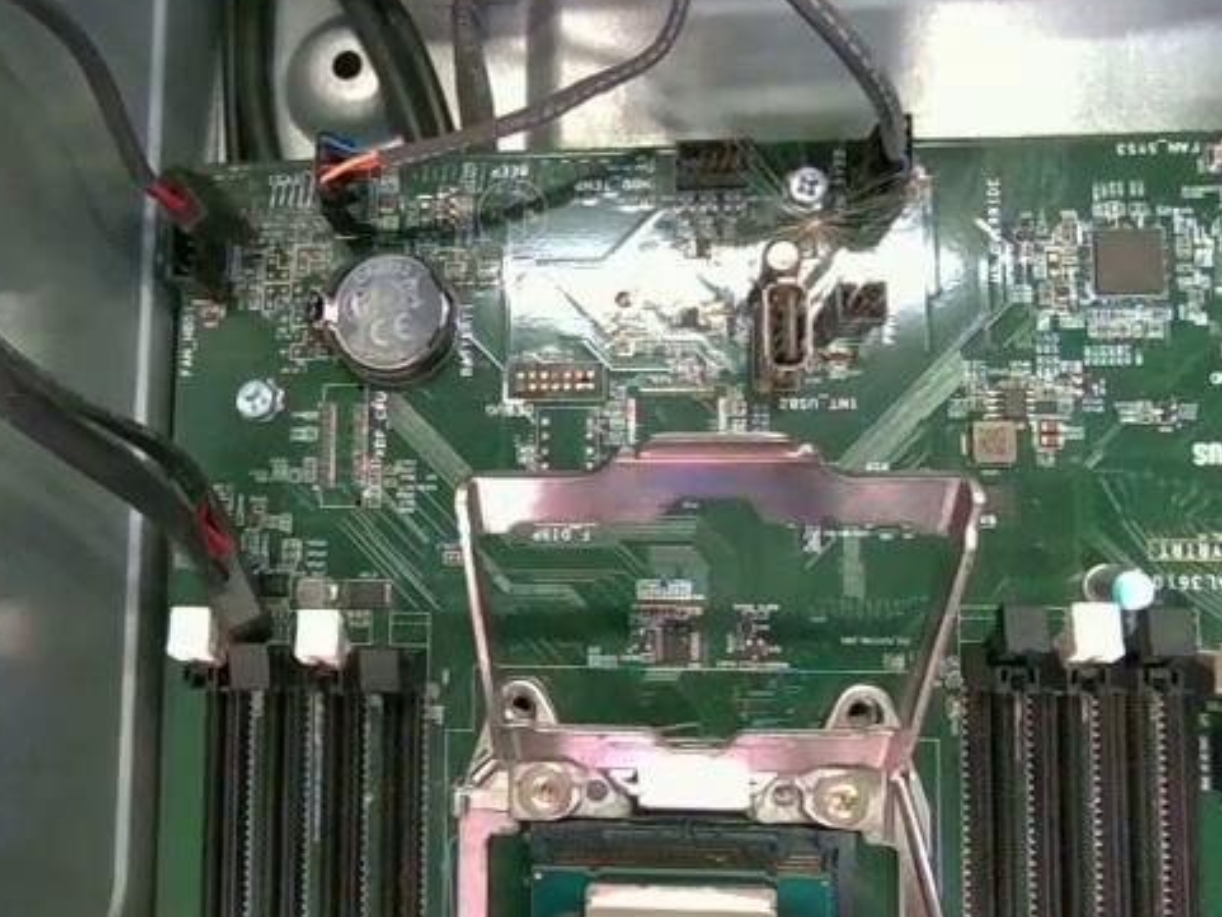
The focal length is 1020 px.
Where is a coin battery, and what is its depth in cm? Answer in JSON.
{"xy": [395, 316], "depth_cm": 17.0}
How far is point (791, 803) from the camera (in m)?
0.157
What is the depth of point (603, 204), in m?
0.174
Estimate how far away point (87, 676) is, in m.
0.158
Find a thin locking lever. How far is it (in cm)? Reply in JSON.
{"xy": [933, 903], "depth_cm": 15.7}
